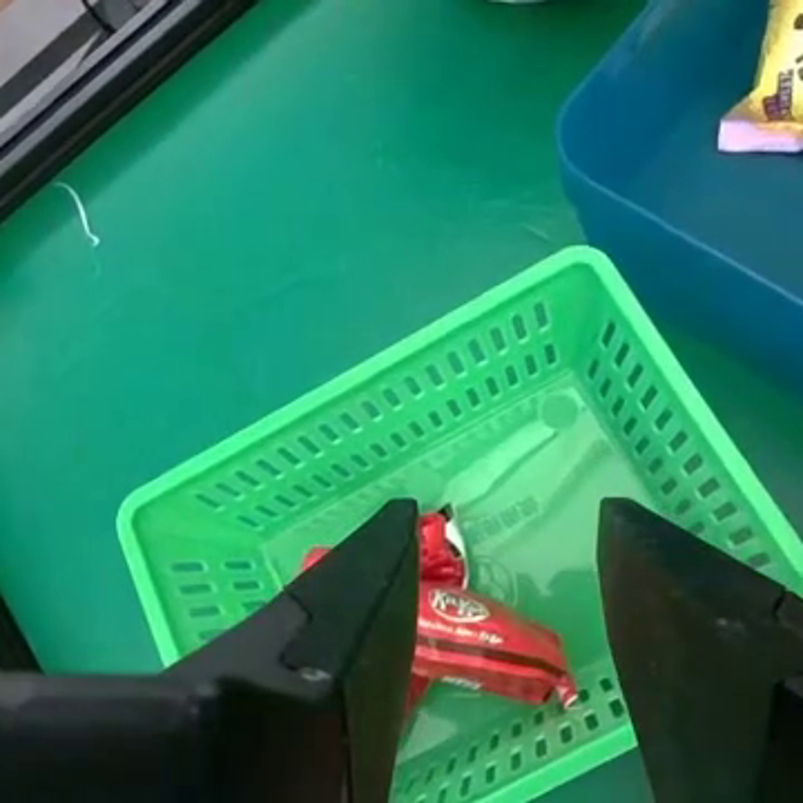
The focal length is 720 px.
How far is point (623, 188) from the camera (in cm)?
25.0
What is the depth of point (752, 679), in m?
0.061
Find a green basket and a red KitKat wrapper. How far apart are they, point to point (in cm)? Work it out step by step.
Green basket: at (527, 413), depth: about 23.8 cm
Red KitKat wrapper: at (487, 650), depth: about 19.2 cm
Difference in the image plane: about 6.5 cm
Depth difference = 23.8 - 19.2 = 4.6 cm
Total distance = sqrt(difference in the image plane^2 + depth difference^2) = sqrt(6.5^2 + 4.6^2) = 8.0 cm
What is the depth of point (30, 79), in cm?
32.0
